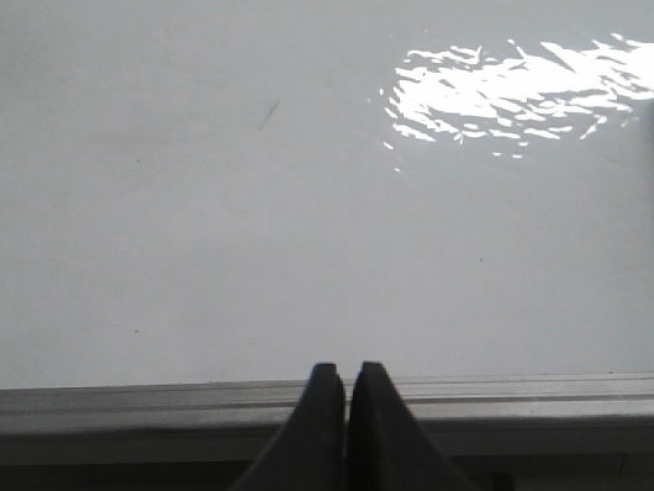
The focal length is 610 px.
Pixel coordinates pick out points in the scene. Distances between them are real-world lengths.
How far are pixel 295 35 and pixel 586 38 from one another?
14.2 centimetres

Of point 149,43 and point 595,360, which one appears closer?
point 595,360

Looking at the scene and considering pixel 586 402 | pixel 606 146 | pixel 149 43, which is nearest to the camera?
pixel 586 402

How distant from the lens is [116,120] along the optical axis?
11.88 inches

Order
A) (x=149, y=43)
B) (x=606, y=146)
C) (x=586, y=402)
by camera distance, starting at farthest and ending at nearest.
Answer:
1. (x=149, y=43)
2. (x=606, y=146)
3. (x=586, y=402)

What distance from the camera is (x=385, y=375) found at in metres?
0.104

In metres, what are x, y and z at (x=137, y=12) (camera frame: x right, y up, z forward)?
(-0.096, 0.118, 0.312)

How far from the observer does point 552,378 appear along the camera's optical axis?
0.264 m

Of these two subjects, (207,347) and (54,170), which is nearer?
(207,347)

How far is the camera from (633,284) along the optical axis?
0.267m

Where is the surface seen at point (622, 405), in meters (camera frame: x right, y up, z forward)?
(0.125, -0.067, 0.256)

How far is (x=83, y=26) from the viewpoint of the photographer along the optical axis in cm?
31.2

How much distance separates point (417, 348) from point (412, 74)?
13.1cm

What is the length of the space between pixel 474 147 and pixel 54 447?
23.3cm

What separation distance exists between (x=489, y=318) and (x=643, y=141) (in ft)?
0.361

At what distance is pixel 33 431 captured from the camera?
269mm

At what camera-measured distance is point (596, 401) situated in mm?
258

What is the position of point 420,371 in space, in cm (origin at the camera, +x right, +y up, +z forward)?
(4.1, -5.6, 26.9)

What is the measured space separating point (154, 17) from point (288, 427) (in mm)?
276

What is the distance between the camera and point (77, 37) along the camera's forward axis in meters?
0.311

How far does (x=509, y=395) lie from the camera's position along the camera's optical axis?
0.859 feet

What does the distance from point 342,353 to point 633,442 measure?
13.3 centimetres
